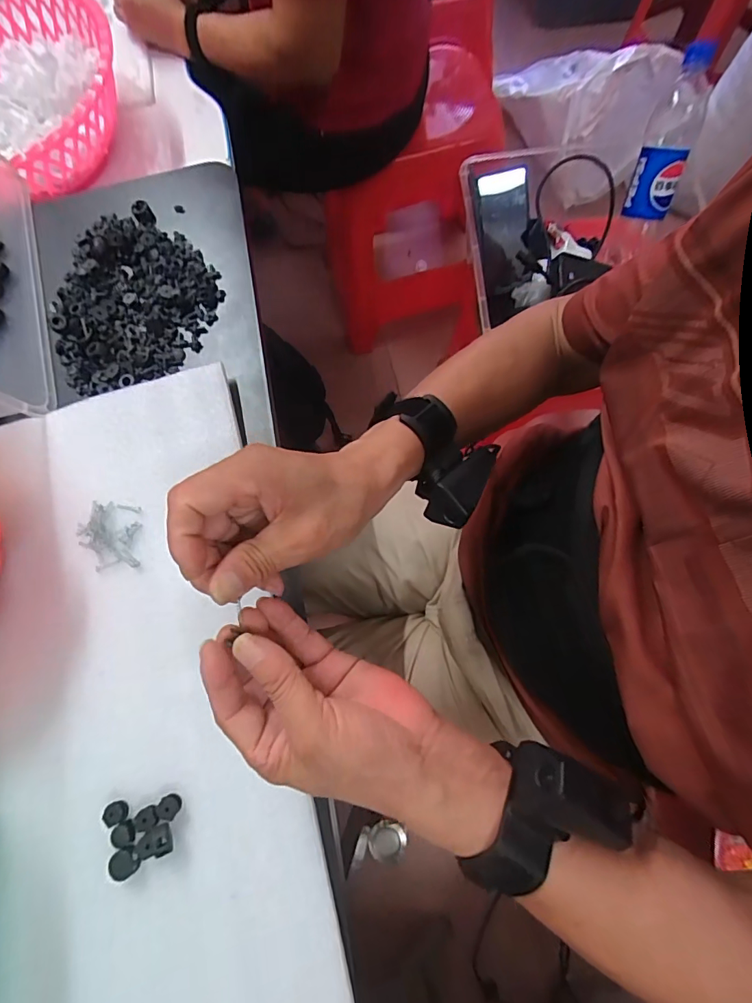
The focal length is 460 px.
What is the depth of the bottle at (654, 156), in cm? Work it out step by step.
Opposite edges: (708, 40), (621, 261)
Real span ≈ 31.6 cm
Span in the image = sqrt((708 - 621)^2 + (261 - 40)^2) = 238 px
Depth = focal length * real span / span in the image = 460 * 31.6 / 238 = 61.1 cm
